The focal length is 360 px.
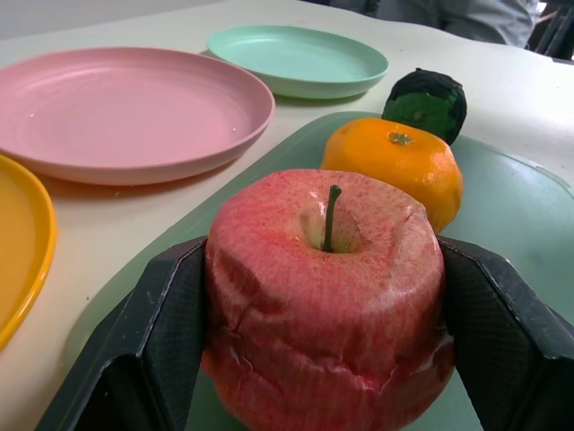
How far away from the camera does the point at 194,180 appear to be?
0.217 meters

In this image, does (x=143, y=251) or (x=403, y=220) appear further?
(x=143, y=251)

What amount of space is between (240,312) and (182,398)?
0.067 feet

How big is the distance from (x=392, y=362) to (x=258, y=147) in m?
0.203

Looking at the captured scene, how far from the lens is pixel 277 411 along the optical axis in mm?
74

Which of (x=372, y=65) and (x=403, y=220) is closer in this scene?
(x=403, y=220)

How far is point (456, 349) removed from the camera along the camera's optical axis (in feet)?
0.266

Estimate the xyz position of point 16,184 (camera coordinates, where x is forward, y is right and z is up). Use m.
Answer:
(0.176, -0.136, 0.017)

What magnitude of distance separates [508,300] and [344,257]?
32 millimetres

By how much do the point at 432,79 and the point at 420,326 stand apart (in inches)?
8.41

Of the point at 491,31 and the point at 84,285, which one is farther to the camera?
the point at 491,31

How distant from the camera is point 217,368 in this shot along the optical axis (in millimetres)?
83

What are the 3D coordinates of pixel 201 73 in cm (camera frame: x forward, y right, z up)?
(31.7, -7.7, 13.0)

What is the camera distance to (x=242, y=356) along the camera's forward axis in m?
0.077

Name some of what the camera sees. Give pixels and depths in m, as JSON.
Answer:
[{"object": "apple", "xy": [323, 297], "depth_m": 0.070}]

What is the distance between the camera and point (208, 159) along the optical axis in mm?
201

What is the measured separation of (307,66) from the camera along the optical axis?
39.9cm

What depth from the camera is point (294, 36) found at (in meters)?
0.461
